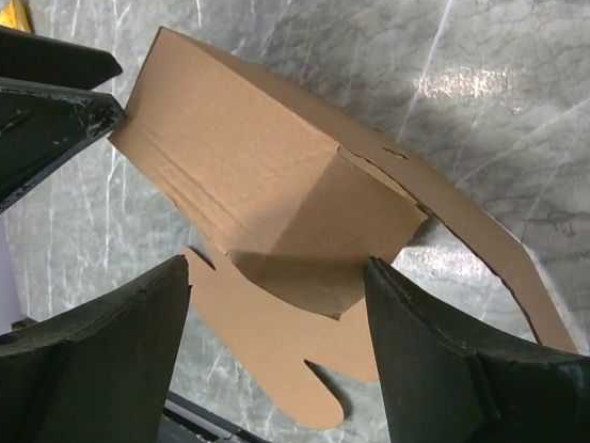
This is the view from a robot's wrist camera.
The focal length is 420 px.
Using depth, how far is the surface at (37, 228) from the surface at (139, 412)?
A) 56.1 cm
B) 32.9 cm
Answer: A
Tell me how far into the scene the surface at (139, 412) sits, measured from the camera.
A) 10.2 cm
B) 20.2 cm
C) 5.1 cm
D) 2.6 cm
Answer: A
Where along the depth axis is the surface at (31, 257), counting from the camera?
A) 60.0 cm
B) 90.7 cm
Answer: A
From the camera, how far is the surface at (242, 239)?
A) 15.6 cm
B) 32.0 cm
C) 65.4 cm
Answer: A
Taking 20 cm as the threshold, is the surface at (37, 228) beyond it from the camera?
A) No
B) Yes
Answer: B
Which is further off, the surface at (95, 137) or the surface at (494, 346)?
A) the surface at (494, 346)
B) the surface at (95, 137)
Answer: B
